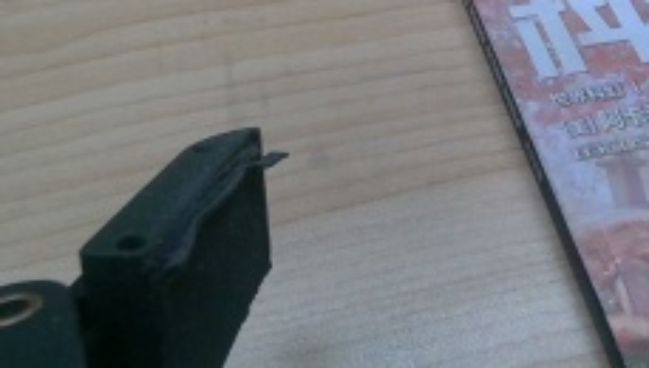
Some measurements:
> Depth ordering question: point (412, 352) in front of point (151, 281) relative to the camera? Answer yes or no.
no
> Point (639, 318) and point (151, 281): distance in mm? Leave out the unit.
111
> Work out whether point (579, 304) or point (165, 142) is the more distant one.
point (165, 142)
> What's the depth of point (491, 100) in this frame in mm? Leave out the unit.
172
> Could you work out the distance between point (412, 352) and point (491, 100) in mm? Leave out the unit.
75
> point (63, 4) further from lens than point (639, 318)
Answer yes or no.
yes
